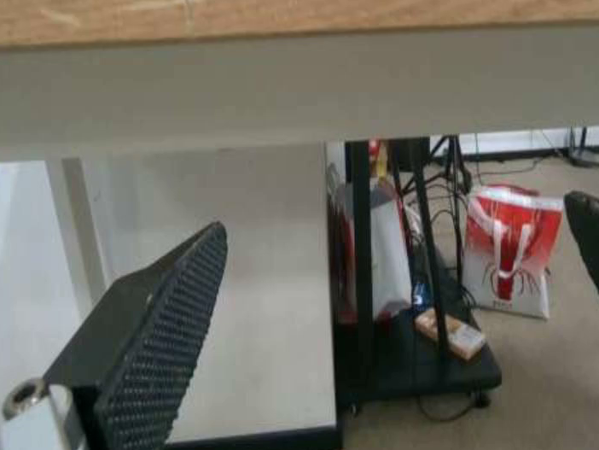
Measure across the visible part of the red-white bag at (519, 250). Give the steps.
Real size ≈ 26.2 cm
Edges: (465, 244), (549, 254)
Size in pixels = √((549 - 465)² + (254 - 244)²) = 85 px
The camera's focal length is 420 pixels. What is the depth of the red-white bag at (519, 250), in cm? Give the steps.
Distance = focal length · real size / size in pixels = 420 · 26.2 / 85 = 129.5 cm
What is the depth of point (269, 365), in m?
0.91
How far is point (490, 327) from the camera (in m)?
1.35
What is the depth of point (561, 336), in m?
1.29
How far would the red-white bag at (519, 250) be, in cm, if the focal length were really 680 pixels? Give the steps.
Distance = focal length · real size / size in pixels = 680 · 26.2 / 85 = 209.6 cm
